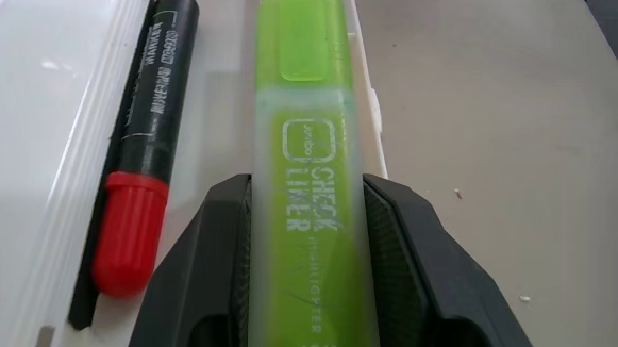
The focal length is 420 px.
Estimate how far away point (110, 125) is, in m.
0.139
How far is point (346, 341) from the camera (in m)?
0.074
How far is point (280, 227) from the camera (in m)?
0.083
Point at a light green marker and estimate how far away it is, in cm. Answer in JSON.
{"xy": [303, 179], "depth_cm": 8.8}
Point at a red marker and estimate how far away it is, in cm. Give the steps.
Location: (151, 189)
Edge pixels: (124, 138), (174, 147)
Size in pixels = sqrt((174 - 124)^2 + (147 - 138)^2) = 51 px
Physical size ≈ 1.6 cm
Distance from the camera = focal length * physical size / size in pixels = 420 * 1.6 / 51 = 13.2 cm
